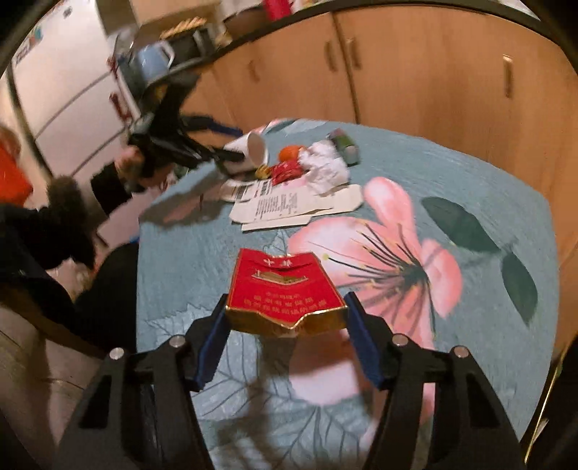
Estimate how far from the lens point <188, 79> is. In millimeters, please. 203mm
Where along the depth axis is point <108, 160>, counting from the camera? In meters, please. 0.764m
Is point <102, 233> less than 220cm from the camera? yes
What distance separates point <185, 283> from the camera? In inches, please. 8.9in
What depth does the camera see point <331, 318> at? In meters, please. 0.107m
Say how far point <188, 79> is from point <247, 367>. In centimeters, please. 32.0cm
